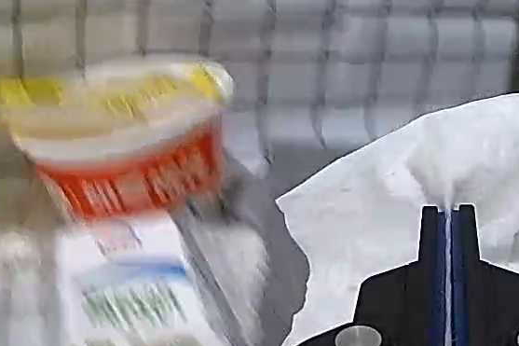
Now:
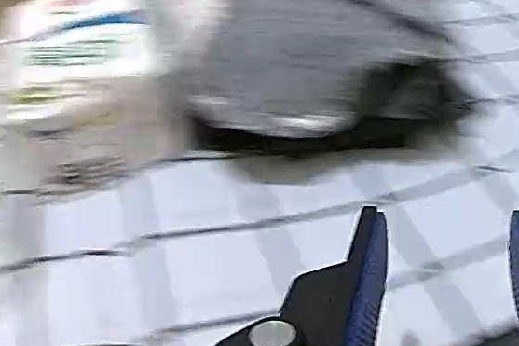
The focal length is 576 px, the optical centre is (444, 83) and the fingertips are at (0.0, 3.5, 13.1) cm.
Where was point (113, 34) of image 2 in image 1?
[164, 290]
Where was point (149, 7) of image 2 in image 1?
[195, 258]
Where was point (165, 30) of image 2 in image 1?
[214, 289]
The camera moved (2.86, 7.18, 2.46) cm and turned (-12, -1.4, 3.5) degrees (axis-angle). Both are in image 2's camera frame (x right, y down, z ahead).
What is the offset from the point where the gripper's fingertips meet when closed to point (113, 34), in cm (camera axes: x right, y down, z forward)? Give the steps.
Same point in image 1: (164, 290)
Lens distortion: too large to triangulate
Estimated depth ≈ 22.2 cm
Right of the camera ≈ -14.6 cm
Down from the camera ≈ -2.1 cm
From the fingertips = (right, down, depth) − fingertips = (-14.6, -2.1, 22.2) − (0.0, 3.5, 13.1) = (-14.6, -5.6, 9.1) cm
Between the fingers? no
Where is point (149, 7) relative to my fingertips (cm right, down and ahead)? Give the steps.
Same point in image 1: (195, 258)
Lens distortion: too large to triangulate
Estimated depth ≈ 23.5 cm
Right of the camera ≈ -13.4 cm
Down from the camera ≈ -3.4 cm
From the fingertips = (right, down, depth) − fingertips = (-13.4, -3.4, 23.5) − (0.0, 3.5, 13.1) = (-13.4, -6.9, 10.4) cm
Between the fingers? no
